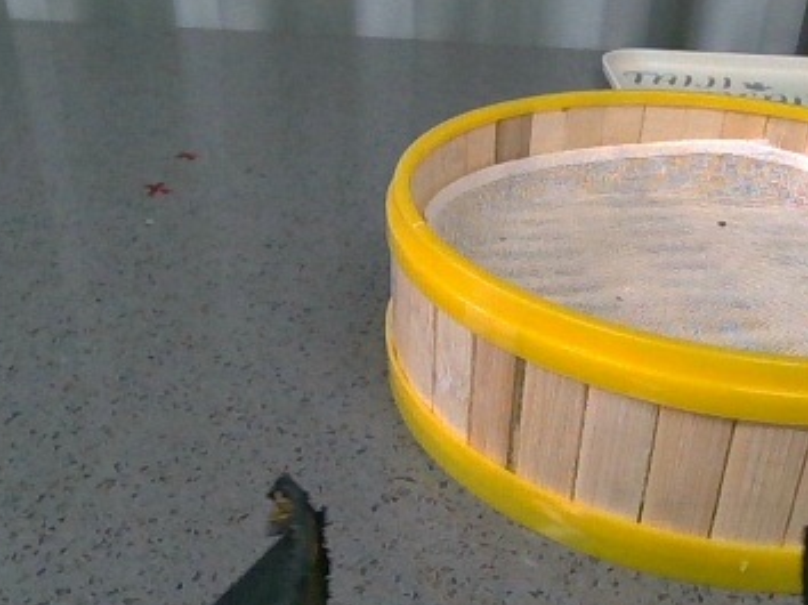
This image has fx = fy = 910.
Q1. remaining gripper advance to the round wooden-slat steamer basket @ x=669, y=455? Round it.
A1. Approx. 10 centimetres.

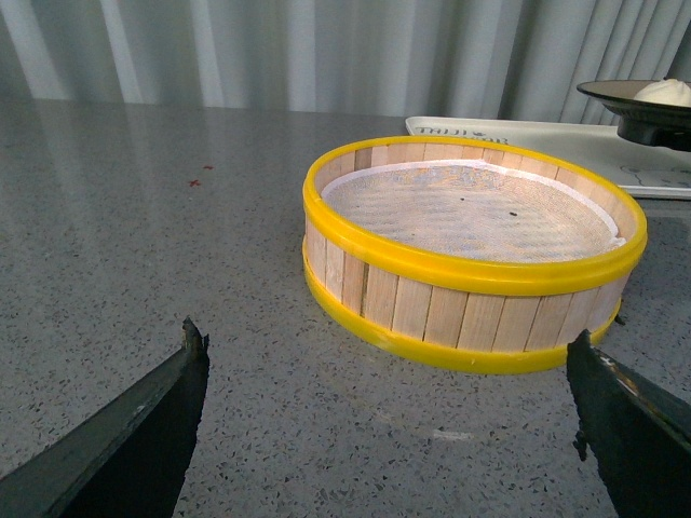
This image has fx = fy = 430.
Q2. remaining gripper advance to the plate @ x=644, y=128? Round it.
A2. Approx. 32 centimetres.

